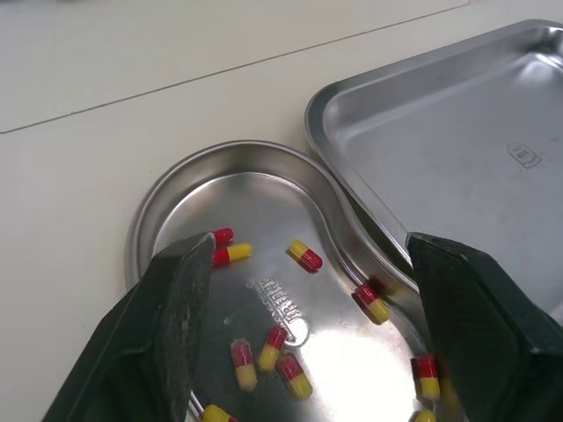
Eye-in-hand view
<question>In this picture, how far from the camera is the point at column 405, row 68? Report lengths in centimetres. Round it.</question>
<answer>25 centimetres</answer>
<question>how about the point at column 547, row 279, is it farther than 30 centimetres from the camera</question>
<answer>No</answer>
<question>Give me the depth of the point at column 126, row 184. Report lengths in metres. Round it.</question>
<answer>0.19 metres</answer>
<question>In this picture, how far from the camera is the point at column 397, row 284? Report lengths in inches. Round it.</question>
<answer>6 inches</answer>
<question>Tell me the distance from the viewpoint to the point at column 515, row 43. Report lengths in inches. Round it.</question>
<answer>12 inches</answer>
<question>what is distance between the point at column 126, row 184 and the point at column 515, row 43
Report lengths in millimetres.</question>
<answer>346 millimetres</answer>
